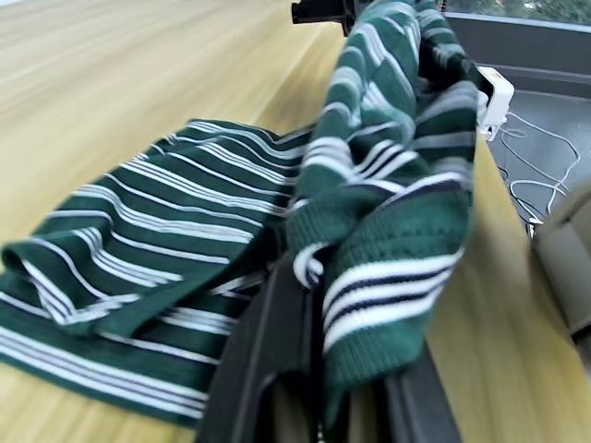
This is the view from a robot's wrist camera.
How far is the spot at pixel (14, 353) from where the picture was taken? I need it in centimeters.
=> 12.8 cm
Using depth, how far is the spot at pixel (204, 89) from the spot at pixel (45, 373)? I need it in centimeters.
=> 29.9 cm
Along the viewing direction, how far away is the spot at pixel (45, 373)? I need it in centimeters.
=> 11.4 cm
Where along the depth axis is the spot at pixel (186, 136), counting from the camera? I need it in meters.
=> 0.209 m
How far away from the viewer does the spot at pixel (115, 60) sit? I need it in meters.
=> 0.347 m
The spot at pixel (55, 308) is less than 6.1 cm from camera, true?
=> nope
